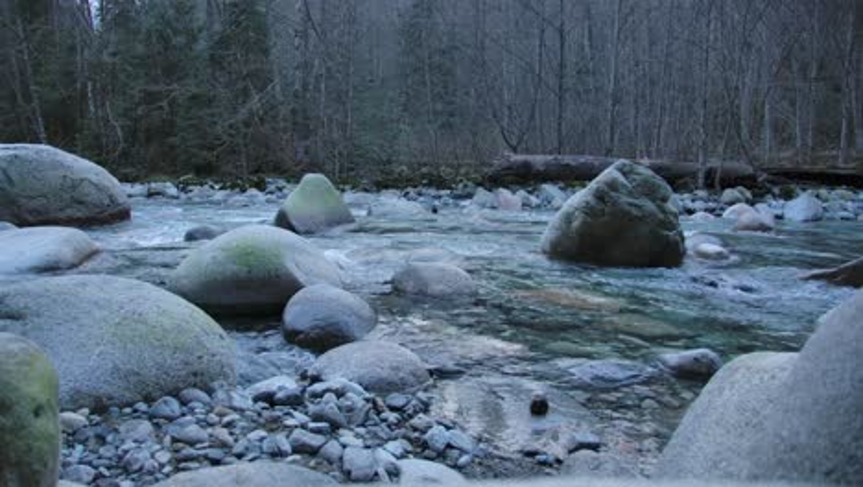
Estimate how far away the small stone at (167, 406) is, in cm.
307.1
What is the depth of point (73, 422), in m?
2.87
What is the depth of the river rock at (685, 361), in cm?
377.9
